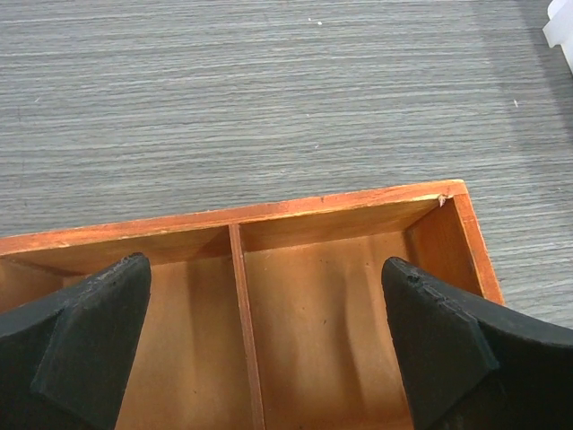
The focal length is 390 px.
Depth to pixel (518, 291), please.
184 millimetres
what is distance between pixel (38, 189) and pixel (518, 291)
238 millimetres
Say how far pixel (238, 106) is from pixel (186, 49).
50 millimetres
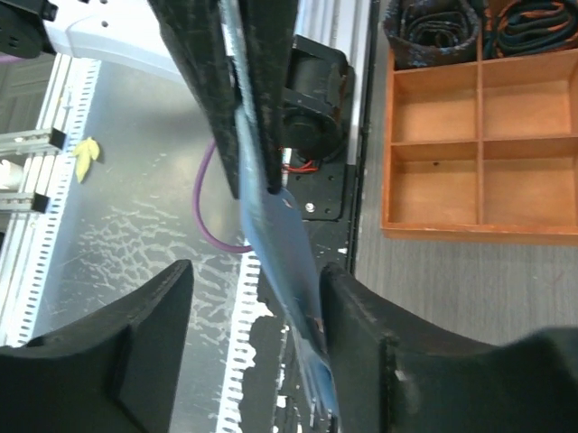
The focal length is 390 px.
Depth to pixel (382, 312), please.
94 millimetres
what is distance between pixel (566, 211) and pixel (246, 45)
386 millimetres
Say how far pixel (482, 313) is from pixel (28, 81).
2572 millimetres
